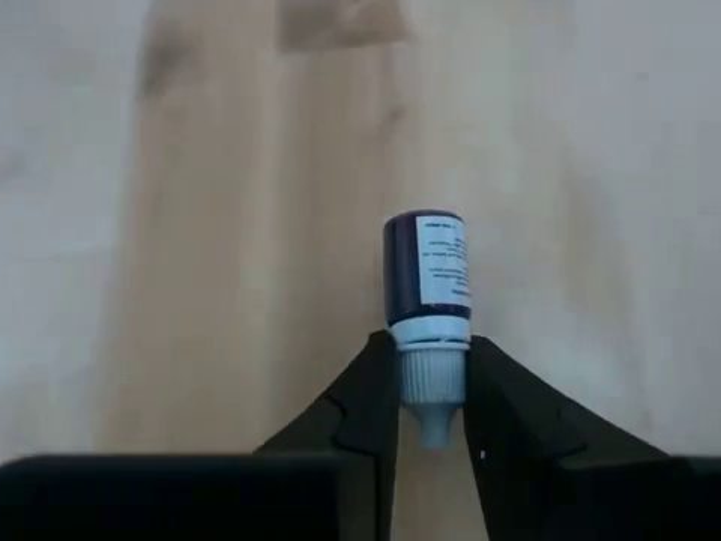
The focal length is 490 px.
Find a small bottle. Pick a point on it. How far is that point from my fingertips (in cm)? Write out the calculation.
Where the fingertips would meet: at (432, 357), depth ~ 10.9 cm
Small bottle: at (425, 248), depth ~ 10.0 cm
Ahead = object depth - fingertip depth = 10.0 - 10.9 = -0.9 cm
Right of the fingertips ~ -0.2 cm
Down from the fingertips ~ -2.4 cm
Straight-line distance = sqrt(ahead**2 + right**2 + down**2) = sqrt((-0.9)**2 + (-0.2)**2 + (-2.4)**2) = 2.6 cm
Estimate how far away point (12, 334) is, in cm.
13.6
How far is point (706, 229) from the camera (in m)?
0.120
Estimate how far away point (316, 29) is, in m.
0.151
